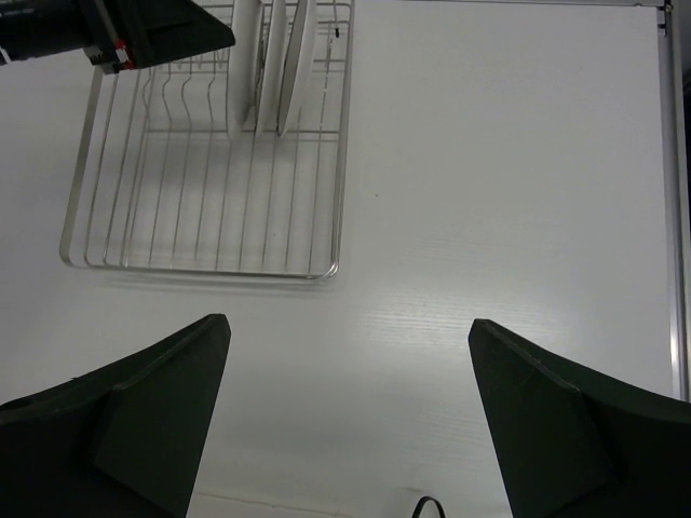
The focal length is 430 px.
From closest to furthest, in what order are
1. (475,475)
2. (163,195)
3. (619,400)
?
(619,400) → (475,475) → (163,195)

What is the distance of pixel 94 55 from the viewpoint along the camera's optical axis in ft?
1.053

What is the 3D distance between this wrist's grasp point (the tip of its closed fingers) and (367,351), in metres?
0.381

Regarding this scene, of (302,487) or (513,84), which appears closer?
(302,487)

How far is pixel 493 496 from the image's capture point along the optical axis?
47.5 cm

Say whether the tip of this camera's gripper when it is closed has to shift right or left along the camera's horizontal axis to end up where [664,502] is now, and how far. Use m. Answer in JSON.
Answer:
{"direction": "right", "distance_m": 0.047}

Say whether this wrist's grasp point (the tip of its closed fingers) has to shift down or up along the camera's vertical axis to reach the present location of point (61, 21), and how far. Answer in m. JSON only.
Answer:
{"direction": "up", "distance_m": 0.193}

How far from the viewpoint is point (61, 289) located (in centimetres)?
56.8

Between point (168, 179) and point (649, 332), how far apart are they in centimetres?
64.6

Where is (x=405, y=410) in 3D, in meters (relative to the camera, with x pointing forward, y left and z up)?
(0.502, -0.062, -0.174)

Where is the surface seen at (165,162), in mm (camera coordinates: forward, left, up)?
(593, 264, 143)

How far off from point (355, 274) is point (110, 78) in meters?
0.478

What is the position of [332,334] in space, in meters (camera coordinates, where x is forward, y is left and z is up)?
(0.528, 0.027, -0.087)

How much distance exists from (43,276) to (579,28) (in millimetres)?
818

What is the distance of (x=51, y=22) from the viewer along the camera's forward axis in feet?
0.964

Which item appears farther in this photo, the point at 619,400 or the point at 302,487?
the point at 302,487

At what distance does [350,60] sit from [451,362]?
0.435 meters

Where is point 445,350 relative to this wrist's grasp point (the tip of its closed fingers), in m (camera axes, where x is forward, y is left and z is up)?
(0.364, -0.114, -0.082)

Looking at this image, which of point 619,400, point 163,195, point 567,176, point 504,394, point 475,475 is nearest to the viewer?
point 619,400

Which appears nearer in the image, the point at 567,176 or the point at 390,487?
the point at 390,487

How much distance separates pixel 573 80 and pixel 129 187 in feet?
2.072

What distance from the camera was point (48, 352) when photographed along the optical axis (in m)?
0.551

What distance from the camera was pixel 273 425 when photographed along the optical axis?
1.670 ft

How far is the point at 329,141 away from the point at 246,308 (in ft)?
0.818

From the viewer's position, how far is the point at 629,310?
506 mm

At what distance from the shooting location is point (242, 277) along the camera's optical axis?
0.553 m

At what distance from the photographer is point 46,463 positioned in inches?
2.37
